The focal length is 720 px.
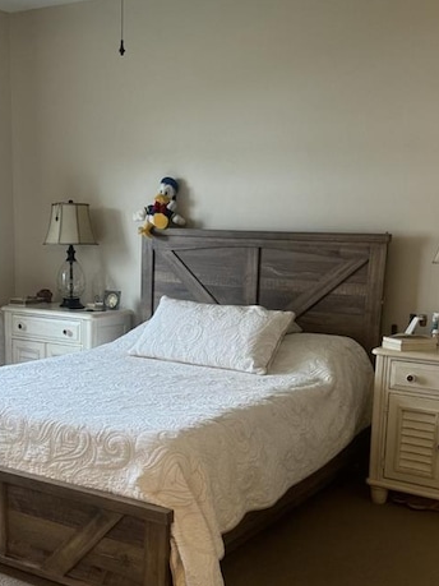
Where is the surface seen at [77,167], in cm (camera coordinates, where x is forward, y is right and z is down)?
(507, -99, -86)

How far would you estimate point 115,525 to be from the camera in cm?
236

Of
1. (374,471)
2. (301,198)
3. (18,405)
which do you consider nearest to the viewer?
(18,405)

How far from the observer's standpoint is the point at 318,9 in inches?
165

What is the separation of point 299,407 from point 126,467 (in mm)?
954

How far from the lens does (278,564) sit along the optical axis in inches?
113

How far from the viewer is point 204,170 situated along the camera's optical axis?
457cm

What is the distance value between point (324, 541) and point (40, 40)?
12.8 ft

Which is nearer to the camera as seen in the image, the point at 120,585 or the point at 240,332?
the point at 120,585

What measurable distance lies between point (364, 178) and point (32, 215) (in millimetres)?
2460

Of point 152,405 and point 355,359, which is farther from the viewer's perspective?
point 355,359

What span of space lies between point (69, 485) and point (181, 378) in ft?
3.26

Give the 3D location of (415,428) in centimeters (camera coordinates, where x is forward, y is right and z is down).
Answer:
(348, 93, 65)

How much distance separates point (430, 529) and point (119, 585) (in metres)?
1.60

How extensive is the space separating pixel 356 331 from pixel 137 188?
5.82ft

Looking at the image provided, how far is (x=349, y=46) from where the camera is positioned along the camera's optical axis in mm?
4118

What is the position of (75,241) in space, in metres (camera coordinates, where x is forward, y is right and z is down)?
(4.66, -0.93, -0.32)

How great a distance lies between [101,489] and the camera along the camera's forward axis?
2405 millimetres

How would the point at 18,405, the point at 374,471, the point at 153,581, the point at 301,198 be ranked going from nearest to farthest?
the point at 153,581 < the point at 18,405 < the point at 374,471 < the point at 301,198

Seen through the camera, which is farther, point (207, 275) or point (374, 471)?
point (207, 275)

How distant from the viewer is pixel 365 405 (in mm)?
3759

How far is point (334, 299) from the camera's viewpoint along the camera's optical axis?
405 centimetres

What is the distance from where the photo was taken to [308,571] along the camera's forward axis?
281 centimetres
